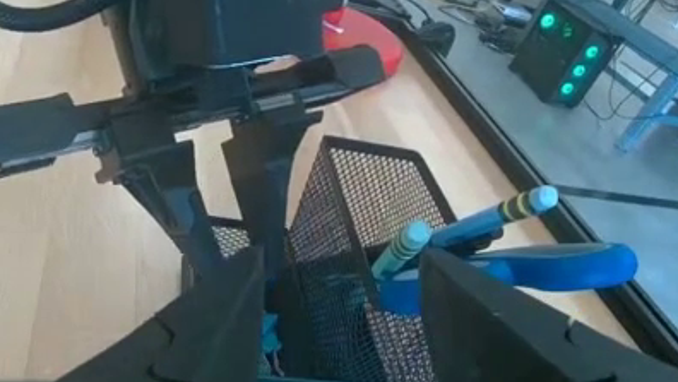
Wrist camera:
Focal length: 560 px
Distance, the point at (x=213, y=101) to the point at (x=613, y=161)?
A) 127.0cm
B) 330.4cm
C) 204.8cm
B
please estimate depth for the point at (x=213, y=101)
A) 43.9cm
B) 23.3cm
B
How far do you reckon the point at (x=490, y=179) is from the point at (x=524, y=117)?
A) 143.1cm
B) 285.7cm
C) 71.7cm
B
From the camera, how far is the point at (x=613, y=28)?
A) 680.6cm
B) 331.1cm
B
